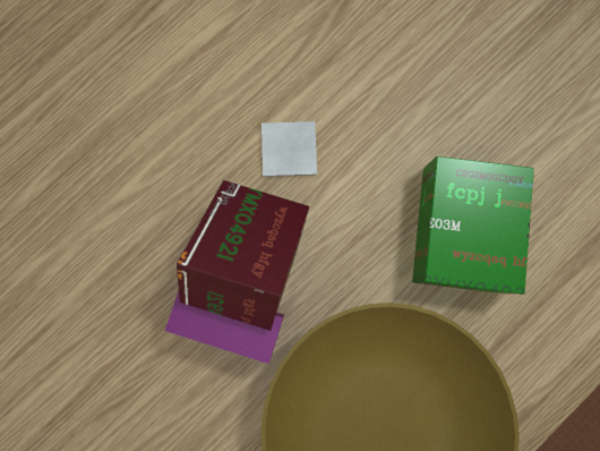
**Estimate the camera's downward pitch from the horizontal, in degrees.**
82

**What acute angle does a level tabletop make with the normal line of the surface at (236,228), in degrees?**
56

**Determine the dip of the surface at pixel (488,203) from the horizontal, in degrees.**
0

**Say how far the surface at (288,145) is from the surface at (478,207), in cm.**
16.0

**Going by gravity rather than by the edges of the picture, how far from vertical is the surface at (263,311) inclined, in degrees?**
34

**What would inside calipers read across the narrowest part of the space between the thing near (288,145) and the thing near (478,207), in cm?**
8.9

